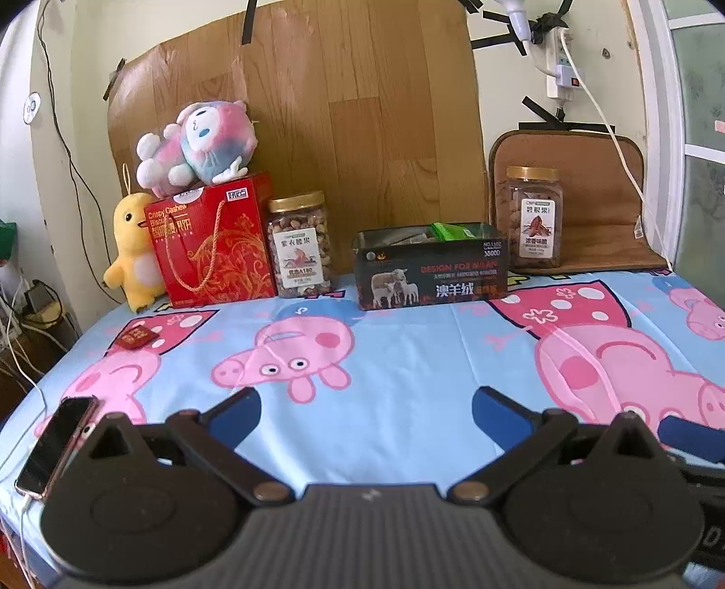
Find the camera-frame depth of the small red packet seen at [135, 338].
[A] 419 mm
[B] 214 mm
[A] 419 mm
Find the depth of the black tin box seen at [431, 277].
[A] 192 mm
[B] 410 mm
[B] 410 mm
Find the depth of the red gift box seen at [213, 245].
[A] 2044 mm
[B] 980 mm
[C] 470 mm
[C] 470 mm
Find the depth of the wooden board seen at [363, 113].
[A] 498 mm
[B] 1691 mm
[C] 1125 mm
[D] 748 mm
[A] 498 mm
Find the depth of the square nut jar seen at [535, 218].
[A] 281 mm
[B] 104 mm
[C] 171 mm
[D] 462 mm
[D] 462 mm
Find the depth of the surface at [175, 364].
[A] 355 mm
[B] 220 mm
[A] 355 mm
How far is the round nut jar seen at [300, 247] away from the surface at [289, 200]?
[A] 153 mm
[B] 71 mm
[B] 71 mm
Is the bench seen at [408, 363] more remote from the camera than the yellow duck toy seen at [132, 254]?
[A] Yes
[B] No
[B] No
